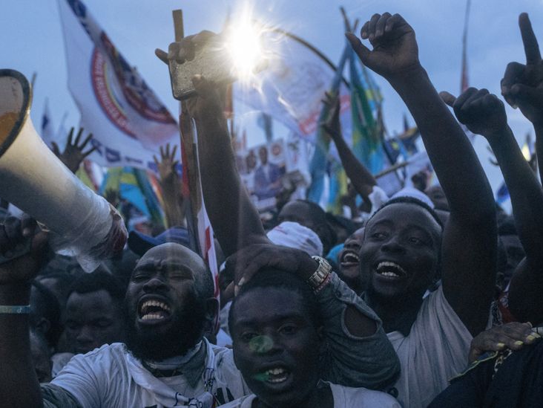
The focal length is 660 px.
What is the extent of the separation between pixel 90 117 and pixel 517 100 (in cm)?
531

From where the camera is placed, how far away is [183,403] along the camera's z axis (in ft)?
8.57

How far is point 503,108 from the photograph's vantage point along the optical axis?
2.53m

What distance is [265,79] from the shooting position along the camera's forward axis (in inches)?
314

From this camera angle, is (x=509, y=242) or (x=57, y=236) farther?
(x=509, y=242)

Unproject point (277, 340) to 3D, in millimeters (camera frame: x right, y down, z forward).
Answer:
(19, 476, 2286)

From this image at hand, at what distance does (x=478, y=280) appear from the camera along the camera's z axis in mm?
2505

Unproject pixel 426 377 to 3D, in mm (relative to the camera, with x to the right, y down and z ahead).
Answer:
(581, 647, 2468)

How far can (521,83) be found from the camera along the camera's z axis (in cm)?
237

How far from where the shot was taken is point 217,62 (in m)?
2.70

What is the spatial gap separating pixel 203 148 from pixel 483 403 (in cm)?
151

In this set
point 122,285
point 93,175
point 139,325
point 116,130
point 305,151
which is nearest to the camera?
point 139,325

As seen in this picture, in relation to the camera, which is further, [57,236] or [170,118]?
[170,118]

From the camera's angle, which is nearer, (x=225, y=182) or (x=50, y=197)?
(x=50, y=197)

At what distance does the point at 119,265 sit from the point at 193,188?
170cm

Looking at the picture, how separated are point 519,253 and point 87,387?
302 centimetres

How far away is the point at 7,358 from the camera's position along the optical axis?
2.18 metres

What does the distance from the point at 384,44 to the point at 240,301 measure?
1.12 meters

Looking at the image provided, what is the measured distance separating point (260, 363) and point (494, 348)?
0.77 metres

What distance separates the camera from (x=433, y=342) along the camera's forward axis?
8.34 feet

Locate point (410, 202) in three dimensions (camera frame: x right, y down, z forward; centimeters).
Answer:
(64, -1, 304)

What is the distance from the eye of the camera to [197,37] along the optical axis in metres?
2.68

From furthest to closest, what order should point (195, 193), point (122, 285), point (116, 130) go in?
point (116, 130) > point (122, 285) > point (195, 193)
